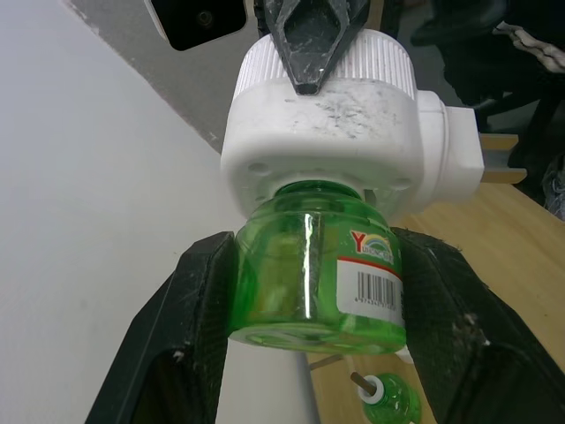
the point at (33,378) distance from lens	14.3 cm.
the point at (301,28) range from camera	8.3 cm.
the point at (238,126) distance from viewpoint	8.7 cm.
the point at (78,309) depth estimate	17.9 cm.
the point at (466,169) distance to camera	9.0 cm.
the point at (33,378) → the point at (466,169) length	17.7 cm.
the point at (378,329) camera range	7.1 cm.
